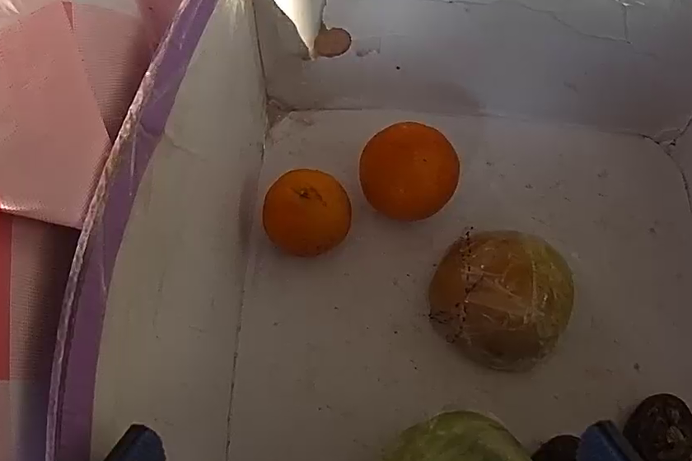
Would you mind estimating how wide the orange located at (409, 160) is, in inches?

1.7 inches

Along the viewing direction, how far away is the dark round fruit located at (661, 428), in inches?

7.4 inches

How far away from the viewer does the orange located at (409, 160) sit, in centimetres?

21.2 centimetres

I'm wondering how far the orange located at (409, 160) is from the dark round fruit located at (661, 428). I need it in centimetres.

15.9 centimetres

